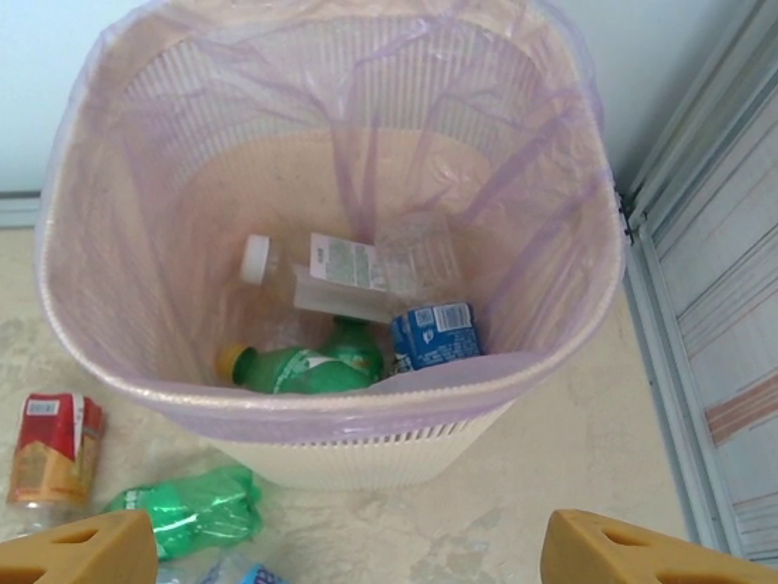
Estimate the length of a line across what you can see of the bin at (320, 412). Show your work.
Actual size ~ 24.4 cm
Opposite edges: (41, 222), (616, 222)
Size in pixels = 616 - 41 = 575 px
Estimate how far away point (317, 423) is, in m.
0.217
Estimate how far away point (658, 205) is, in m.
0.616
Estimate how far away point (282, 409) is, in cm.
19.9
